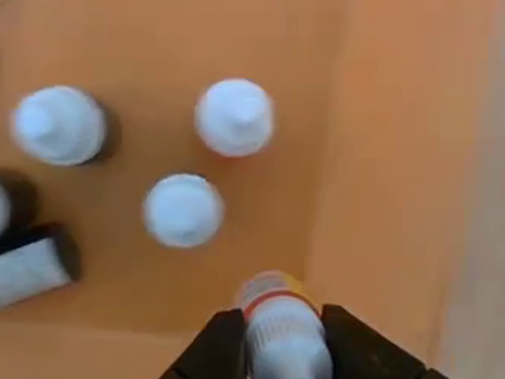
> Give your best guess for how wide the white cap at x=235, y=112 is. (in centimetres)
2 cm, roughly.
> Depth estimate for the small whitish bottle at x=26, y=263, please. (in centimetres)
13 cm, roughly.
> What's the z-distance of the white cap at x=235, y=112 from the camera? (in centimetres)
About 11 cm from the camera.
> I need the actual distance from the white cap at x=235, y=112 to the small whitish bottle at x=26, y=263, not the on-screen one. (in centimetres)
Looks like 7 cm.
